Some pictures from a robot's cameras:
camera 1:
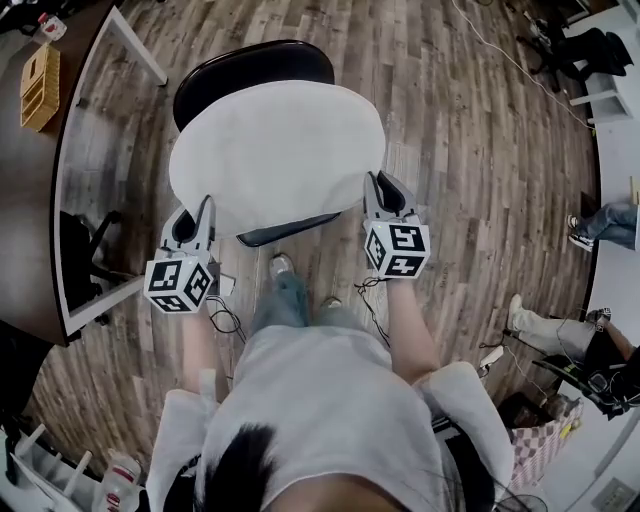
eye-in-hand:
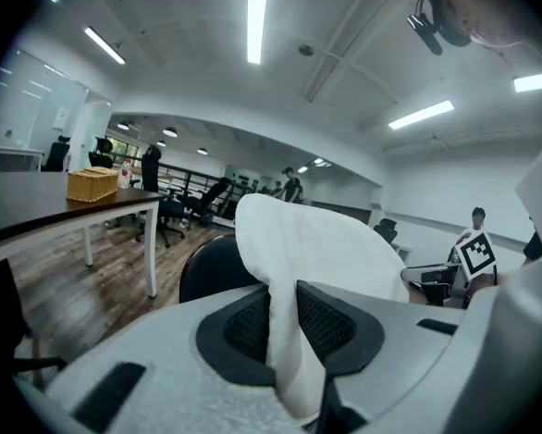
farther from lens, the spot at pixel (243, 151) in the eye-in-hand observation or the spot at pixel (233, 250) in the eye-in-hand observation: spot at pixel (243, 151) in the eye-in-hand observation
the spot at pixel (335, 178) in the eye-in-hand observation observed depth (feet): 17.7
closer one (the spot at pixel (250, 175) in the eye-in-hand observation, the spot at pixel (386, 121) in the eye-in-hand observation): spot at pixel (386, 121) in the eye-in-hand observation
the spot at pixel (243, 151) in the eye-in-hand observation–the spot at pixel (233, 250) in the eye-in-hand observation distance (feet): 16.7
